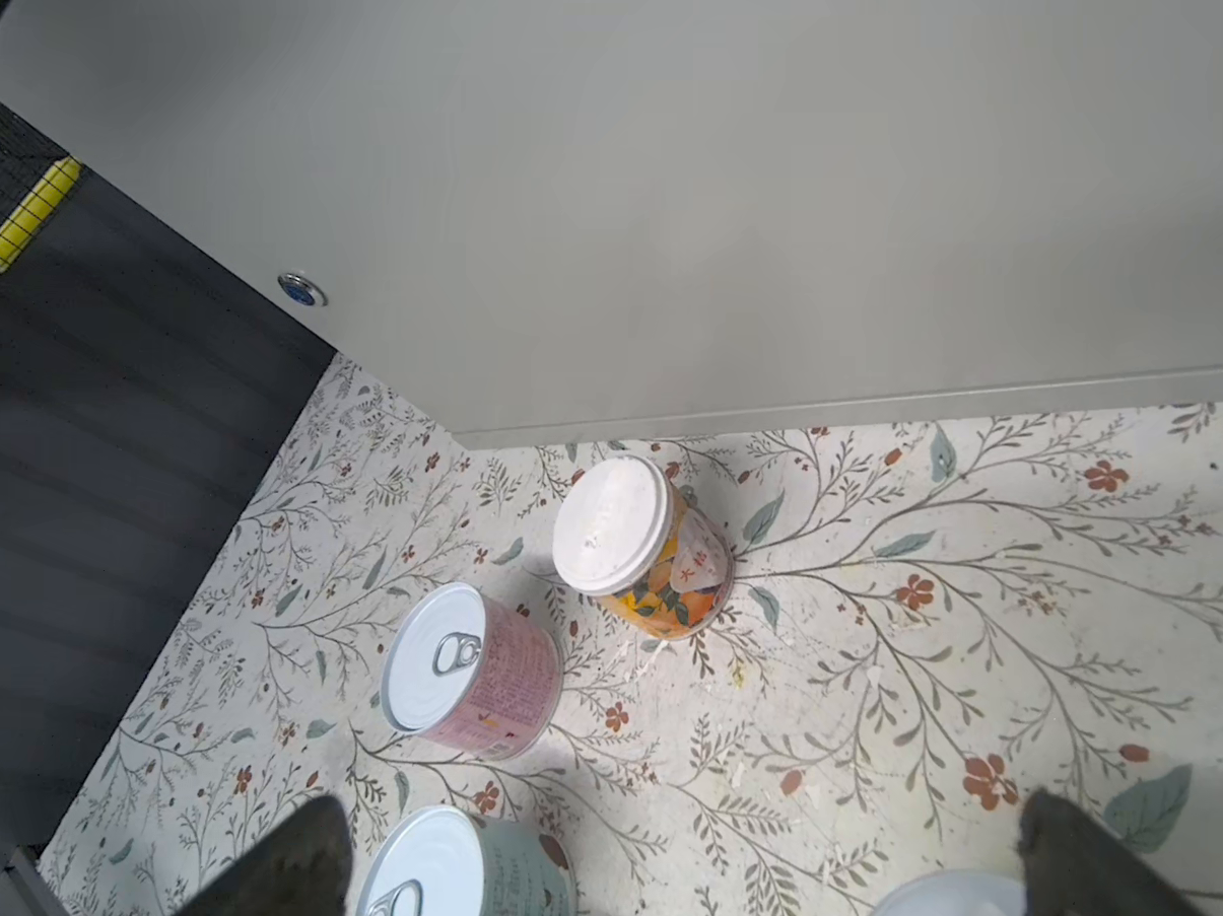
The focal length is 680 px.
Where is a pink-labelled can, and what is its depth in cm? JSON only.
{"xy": [472, 683], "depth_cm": 33.4}
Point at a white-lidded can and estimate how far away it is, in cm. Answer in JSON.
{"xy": [465, 915], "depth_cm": 27.2}
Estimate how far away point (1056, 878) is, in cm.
8.6
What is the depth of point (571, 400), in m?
0.430
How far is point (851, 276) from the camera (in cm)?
27.5
